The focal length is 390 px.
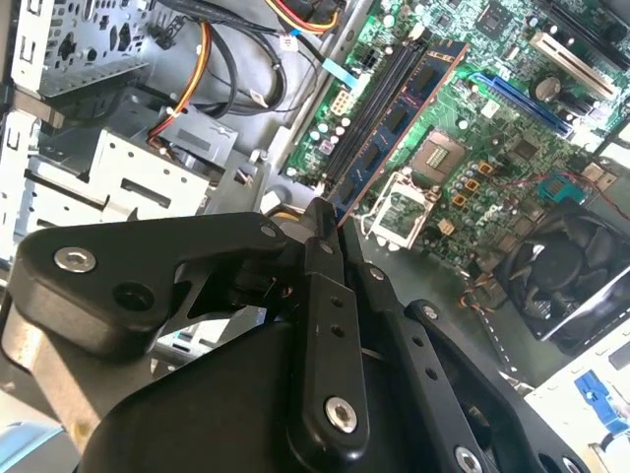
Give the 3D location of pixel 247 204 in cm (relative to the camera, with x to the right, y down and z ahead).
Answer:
(-5.0, -2.4, 29.2)

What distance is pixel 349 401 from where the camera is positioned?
0.07 m

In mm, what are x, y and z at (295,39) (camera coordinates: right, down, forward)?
(-14, -148, 292)

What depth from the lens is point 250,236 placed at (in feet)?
0.34

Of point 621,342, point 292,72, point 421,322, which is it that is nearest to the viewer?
point 421,322

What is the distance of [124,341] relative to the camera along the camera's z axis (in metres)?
0.06

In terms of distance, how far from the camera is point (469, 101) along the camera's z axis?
0.33 metres

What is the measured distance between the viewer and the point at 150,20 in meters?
0.31

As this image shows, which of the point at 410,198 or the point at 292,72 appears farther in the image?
the point at 410,198

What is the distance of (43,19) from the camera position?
0.17m

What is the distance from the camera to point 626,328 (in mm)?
263

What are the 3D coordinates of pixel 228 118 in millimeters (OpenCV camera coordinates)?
(-78, -107, 355)

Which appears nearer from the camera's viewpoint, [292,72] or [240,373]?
[240,373]

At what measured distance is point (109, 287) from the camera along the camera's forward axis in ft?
0.22

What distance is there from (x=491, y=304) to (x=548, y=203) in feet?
0.35

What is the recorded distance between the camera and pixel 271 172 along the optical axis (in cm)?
37.7

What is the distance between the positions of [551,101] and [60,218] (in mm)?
385

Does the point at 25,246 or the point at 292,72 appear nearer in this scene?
the point at 25,246

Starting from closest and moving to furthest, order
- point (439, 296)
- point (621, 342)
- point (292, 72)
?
point (621, 342)
point (292, 72)
point (439, 296)

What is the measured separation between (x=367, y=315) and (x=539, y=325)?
25.4 cm

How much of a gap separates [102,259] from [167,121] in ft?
0.83

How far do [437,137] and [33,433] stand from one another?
497mm

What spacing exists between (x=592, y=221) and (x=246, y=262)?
0.30 metres
